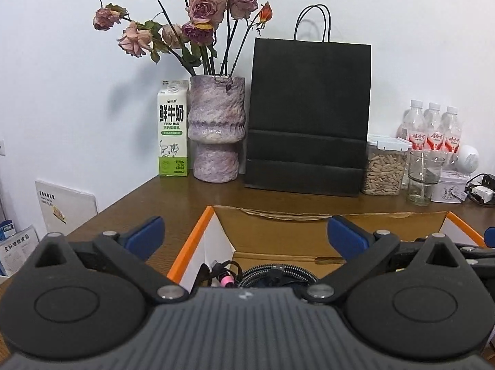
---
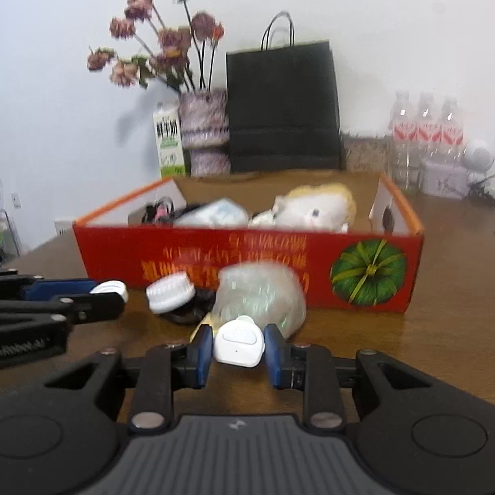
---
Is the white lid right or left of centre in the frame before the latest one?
right
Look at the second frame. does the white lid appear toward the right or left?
left
